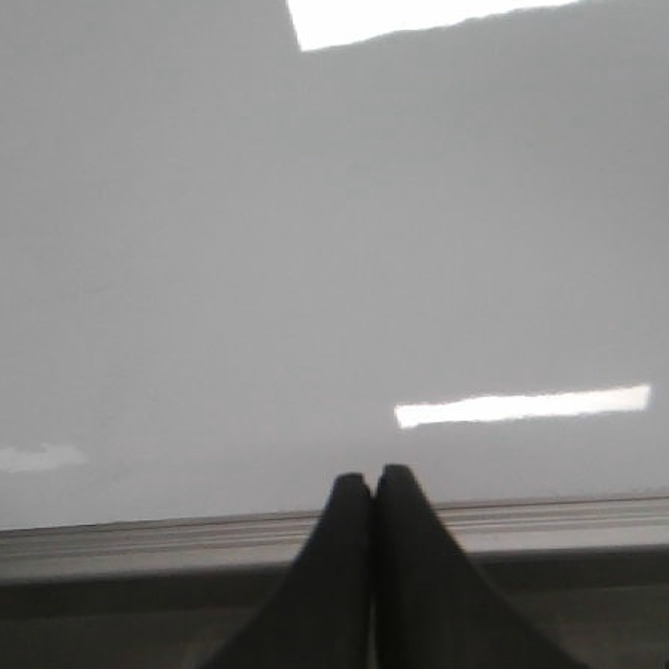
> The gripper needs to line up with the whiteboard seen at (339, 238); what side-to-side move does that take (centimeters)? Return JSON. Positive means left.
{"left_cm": 1.2}
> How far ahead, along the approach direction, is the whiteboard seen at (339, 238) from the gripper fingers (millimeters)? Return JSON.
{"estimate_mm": 174}
